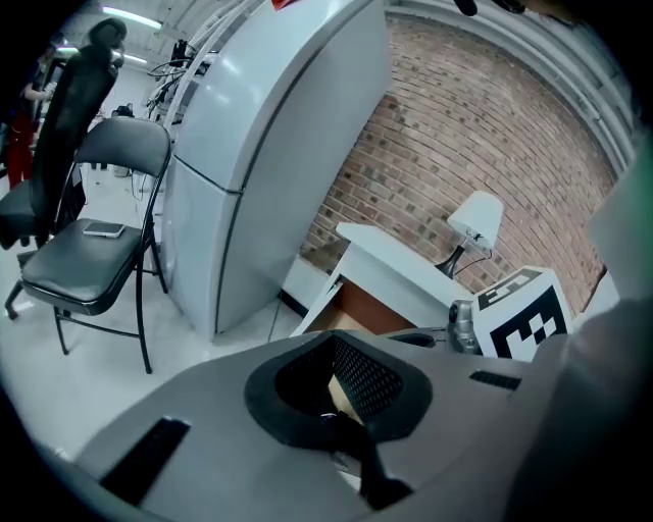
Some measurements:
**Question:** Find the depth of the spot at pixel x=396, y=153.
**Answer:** 64.6 cm

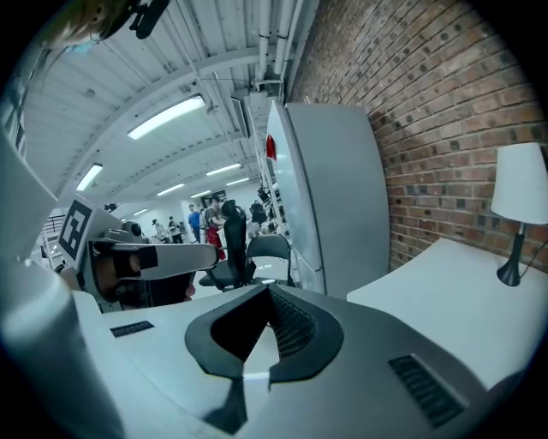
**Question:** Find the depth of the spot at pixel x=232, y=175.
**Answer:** 338.7 cm

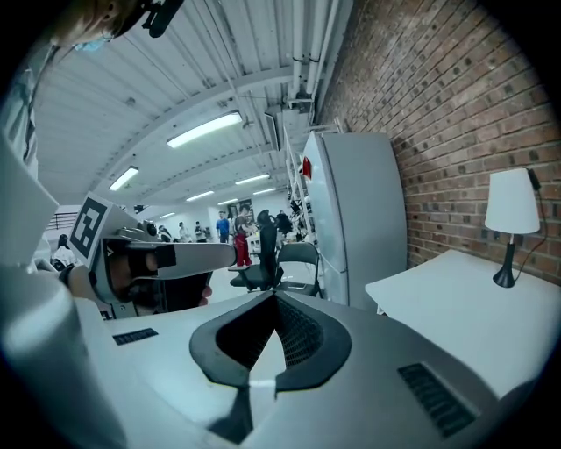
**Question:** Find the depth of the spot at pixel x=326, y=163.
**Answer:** 66.9 cm

